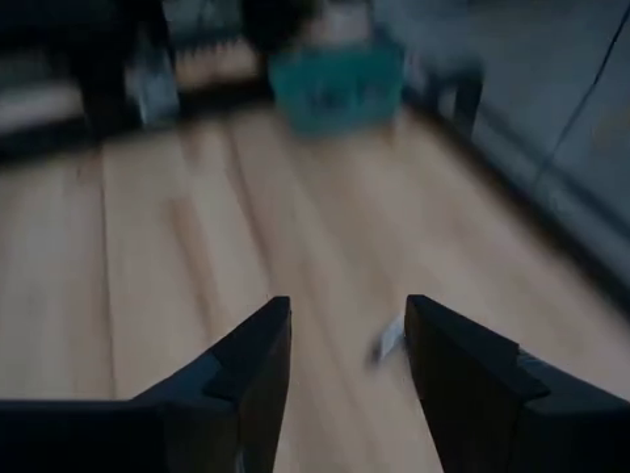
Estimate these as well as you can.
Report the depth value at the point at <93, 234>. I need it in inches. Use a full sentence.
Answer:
The z-distance from the camera to the point at <93, 234> is 16.7 inches.
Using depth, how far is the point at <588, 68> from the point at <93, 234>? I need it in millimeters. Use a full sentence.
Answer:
Measured in 3D, the distance from the point at <588, 68> to the point at <93, 234> is 2604 millimeters.
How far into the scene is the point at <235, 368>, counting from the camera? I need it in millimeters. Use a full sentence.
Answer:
The point at <235, 368> appears at a camera distance of 68 millimeters.
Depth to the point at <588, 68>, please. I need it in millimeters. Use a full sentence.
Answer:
The distance from the camera to the point at <588, 68> is 2248 millimeters.
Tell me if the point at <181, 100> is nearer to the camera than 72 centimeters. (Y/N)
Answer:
Y
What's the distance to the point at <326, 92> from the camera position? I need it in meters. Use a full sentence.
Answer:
The range from the camera to the point at <326, 92> is 0.570 meters.
